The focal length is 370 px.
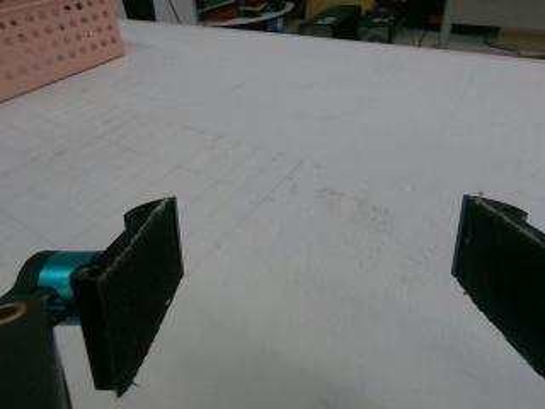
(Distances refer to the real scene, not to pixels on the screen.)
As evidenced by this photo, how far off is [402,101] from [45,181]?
294 mm

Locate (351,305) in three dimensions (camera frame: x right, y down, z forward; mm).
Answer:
(36, 45, 165)

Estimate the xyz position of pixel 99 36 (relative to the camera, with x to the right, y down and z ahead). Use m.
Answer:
(-0.216, -0.210, 0.464)

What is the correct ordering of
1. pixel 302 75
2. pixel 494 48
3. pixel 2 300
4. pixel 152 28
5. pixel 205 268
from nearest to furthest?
pixel 2 300, pixel 205 268, pixel 302 75, pixel 152 28, pixel 494 48

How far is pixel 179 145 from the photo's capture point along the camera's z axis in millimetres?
291

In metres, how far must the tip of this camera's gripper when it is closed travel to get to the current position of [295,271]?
0.075

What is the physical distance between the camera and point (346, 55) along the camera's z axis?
424 millimetres

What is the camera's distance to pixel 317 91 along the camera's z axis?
0.352m

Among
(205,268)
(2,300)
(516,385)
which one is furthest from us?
(205,268)

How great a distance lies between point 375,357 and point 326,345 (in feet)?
0.065

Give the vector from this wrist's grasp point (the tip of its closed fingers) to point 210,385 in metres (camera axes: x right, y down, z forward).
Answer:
(-0.035, 0.061, 0.029)

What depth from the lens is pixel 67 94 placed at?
0.408m

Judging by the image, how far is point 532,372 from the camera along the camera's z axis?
0.137 meters

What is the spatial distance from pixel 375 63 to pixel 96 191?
308 millimetres

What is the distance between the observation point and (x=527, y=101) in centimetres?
30.7

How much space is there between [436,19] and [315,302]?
2.609 meters

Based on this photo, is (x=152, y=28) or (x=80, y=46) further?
(x=152, y=28)

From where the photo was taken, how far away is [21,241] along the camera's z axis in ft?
0.721

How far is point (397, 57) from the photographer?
0.407m

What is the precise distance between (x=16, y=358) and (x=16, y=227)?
0.218 metres

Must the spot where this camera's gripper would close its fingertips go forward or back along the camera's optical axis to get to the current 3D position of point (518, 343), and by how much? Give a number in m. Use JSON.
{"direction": "back", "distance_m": 0.035}

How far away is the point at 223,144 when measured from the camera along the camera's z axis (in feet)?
0.947

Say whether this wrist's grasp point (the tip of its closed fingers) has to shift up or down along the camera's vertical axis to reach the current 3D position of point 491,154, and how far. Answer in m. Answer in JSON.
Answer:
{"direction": "up", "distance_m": 0.043}

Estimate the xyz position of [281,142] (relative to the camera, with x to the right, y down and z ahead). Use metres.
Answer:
(0.007, -0.047, 0.283)

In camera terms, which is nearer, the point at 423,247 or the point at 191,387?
the point at 191,387

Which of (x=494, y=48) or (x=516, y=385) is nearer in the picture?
(x=516, y=385)

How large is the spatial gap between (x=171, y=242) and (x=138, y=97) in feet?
1.077
